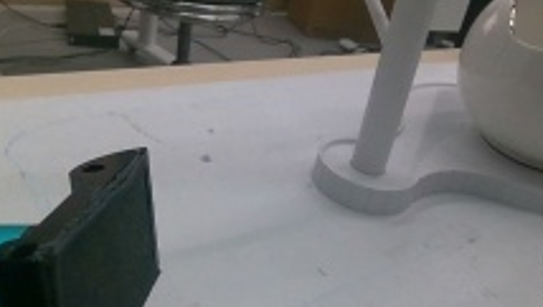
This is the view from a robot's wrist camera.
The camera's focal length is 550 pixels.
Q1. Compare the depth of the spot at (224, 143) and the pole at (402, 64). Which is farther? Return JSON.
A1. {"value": "spot at (224, 143)"}

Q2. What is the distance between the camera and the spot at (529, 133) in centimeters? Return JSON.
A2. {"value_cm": 32.5}

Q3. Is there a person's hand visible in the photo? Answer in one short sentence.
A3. No, there is no hand visible in the photo.

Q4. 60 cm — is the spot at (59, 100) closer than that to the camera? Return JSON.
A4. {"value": true}

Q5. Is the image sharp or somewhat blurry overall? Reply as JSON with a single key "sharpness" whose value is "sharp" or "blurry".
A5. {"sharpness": "blurry"}

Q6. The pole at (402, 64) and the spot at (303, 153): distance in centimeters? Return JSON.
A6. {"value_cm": 9.0}

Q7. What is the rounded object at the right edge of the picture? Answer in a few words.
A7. A glossy white rounded container

